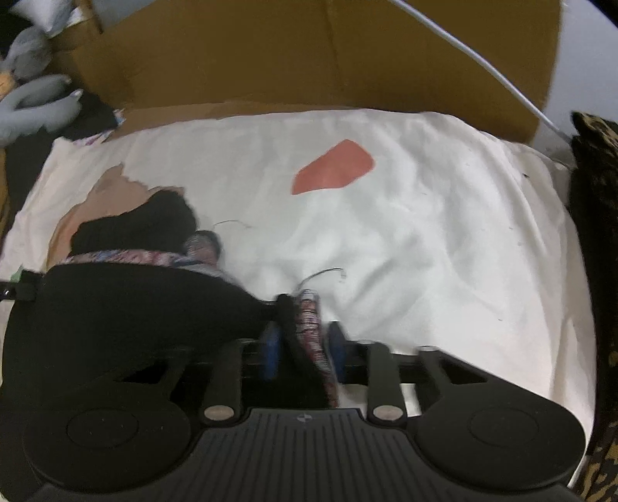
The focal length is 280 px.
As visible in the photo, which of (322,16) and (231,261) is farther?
(322,16)

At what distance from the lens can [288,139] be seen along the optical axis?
27.7cm

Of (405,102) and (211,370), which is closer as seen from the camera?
(211,370)

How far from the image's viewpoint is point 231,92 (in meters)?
0.389

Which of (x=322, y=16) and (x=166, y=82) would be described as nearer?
(x=322, y=16)

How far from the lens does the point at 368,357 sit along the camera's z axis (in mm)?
87

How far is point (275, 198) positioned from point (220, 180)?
0.221ft

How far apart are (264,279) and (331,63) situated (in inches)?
10.80

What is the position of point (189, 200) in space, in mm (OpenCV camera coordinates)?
(-109, -58, 249)

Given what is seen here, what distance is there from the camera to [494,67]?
0.616 feet

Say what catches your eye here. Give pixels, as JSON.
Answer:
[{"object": "garment", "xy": [128, 316]}]

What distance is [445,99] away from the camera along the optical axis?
0.839ft

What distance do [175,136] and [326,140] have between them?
21.6 centimetres

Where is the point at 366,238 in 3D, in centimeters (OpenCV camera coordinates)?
(4.1, -1.6, 19.5)

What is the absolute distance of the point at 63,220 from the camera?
28.2 cm

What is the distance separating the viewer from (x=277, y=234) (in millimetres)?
209

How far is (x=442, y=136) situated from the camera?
22.4 cm

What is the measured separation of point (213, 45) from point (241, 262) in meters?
0.359
